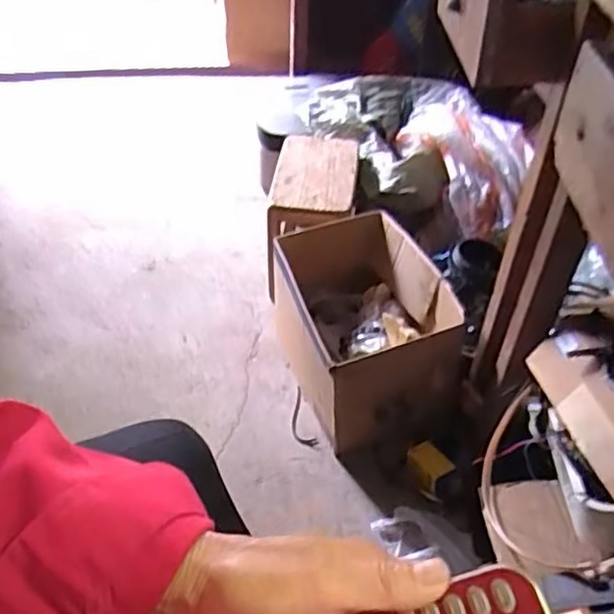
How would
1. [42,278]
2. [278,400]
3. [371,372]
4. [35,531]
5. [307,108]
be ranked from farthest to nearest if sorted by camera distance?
[307,108] > [42,278] > [278,400] > [371,372] > [35,531]

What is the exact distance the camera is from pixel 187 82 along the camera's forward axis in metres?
2.32

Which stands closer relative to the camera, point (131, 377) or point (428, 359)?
point (428, 359)

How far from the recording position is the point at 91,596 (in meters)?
0.29

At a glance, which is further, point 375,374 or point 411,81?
point 411,81

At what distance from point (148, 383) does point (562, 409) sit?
0.83 meters

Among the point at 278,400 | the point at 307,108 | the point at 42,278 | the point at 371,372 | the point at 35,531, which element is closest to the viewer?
the point at 35,531

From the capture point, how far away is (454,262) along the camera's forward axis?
1338 millimetres

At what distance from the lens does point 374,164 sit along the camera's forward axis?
1494mm

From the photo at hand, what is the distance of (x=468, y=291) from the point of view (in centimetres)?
132.1

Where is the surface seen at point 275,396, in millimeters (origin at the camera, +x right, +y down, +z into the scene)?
(-64, 180, 1297)

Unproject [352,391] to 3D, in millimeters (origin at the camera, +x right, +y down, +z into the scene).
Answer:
(74, 140, 1069)

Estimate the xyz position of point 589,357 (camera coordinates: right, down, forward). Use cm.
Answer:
(36.0, 6.5, 84.9)

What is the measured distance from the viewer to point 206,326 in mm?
1457

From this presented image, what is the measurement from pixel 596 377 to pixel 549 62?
0.40 meters

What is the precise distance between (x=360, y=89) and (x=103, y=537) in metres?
1.52

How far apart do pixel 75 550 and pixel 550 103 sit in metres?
0.83

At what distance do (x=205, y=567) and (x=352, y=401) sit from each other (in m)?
0.82

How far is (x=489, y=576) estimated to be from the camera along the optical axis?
0.917 feet

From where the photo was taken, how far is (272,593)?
0.27 m

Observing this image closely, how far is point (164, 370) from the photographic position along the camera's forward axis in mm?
1359

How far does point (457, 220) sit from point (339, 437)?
57.0 cm

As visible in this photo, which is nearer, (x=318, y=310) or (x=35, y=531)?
(x=35, y=531)
